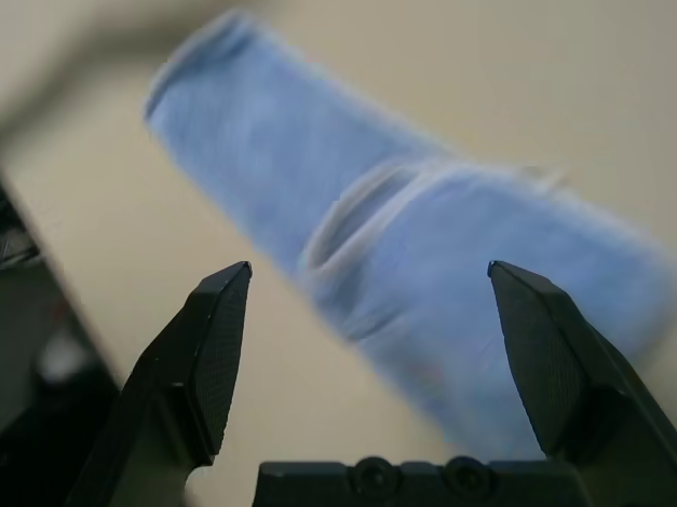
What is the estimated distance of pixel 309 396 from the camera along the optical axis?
0.258 meters

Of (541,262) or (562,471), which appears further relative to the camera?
(541,262)

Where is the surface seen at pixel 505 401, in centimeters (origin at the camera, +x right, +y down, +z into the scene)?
(8.9, 7.9, 22.7)

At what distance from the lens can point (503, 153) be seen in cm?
26.4

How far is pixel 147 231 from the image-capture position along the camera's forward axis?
0.307 metres

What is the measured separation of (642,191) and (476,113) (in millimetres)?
106

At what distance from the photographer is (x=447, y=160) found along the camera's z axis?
0.270 meters

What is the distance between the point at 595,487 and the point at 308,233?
0.217m

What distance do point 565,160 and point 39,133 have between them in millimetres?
401

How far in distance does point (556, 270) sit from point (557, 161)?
0.067 meters

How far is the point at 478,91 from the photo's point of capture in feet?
0.915

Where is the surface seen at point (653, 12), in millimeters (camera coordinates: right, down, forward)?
(195, -149, 262)

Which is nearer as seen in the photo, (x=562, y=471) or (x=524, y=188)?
(x=562, y=471)

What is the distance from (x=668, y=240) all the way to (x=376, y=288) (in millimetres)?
161

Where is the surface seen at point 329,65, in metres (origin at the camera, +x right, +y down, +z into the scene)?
(-0.006, -0.138, 0.310)

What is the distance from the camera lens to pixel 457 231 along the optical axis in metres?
0.253

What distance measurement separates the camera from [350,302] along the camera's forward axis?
263 millimetres

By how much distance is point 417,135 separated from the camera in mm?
280

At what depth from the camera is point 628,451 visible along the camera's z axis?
71mm

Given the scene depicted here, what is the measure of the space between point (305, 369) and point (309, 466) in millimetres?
206
